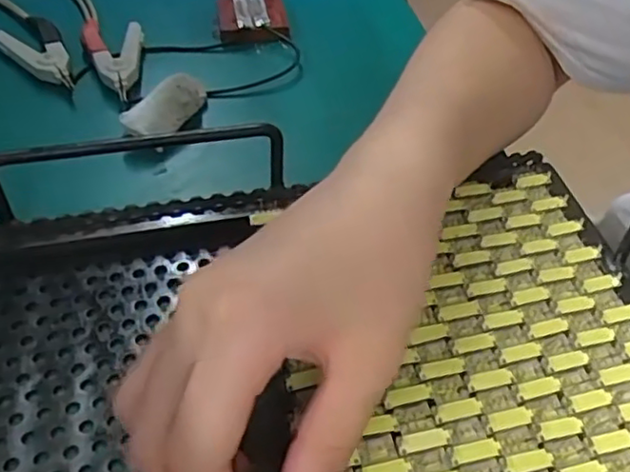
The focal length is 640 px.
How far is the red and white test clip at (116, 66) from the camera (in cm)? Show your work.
Opposite edges: (128, 23), (128, 100)
Real span: about 5.0 cm
Span in the image = 100 - 23 = 77 px
Distance = focal length * real span / span in the image = 640 * 5.0 / 77 = 41.6 cm
